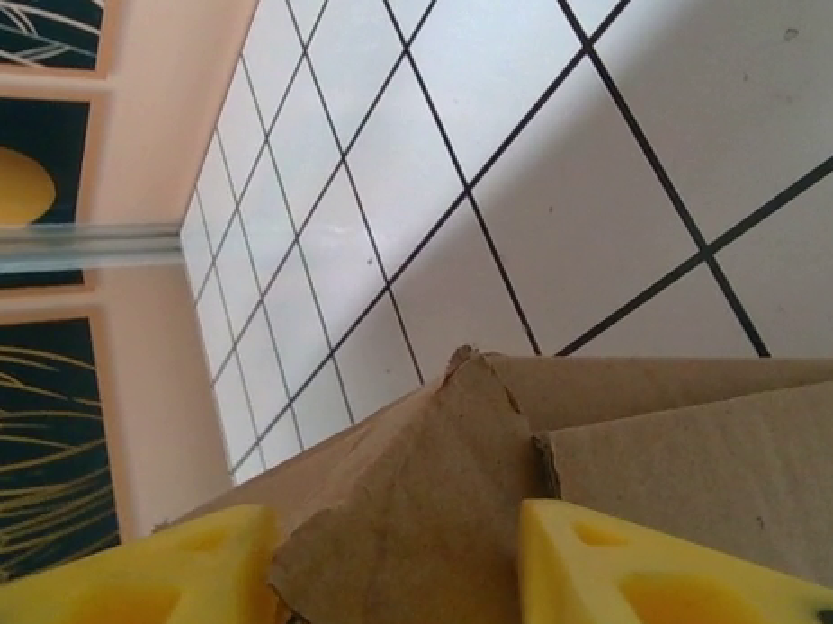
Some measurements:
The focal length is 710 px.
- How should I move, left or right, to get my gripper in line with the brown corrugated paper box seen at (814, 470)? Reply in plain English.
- Right, that's it.
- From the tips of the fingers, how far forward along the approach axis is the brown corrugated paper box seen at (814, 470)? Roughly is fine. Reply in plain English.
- Roughly 3 centimetres ahead of the tips.
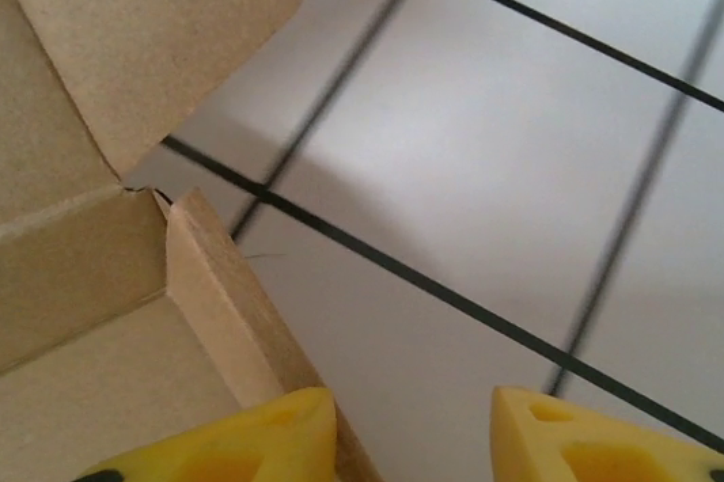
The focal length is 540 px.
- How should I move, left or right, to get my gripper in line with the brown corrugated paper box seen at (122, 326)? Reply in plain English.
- Left, that's it.
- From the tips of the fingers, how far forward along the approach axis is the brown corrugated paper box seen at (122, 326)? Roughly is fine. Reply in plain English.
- Roughly 4 centimetres ahead of the tips.
